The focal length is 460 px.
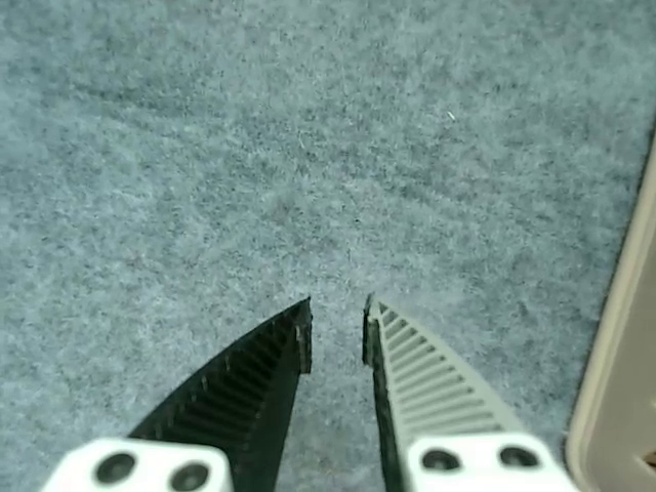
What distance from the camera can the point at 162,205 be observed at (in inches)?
5.77

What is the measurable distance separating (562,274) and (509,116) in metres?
0.051

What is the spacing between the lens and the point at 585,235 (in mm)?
144

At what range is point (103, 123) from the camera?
5.70 inches

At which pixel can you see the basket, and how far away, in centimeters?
[624,339], 13.9 centimeters

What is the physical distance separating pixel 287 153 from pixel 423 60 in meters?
0.050

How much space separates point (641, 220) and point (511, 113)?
0.050m

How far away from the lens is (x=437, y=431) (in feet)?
0.269

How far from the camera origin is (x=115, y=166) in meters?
0.146

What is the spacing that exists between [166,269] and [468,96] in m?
0.108

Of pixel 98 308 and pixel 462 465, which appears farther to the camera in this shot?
pixel 98 308

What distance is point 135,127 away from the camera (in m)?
0.145

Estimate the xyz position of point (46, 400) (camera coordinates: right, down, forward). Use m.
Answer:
(-0.092, 0.051, 0.153)

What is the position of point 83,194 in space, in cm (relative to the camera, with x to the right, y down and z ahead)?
(-7.7, -1.6, 14.7)

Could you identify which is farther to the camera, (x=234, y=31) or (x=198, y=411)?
(x=234, y=31)

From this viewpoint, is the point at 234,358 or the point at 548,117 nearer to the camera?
the point at 234,358

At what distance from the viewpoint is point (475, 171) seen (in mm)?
143

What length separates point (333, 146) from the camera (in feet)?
0.470
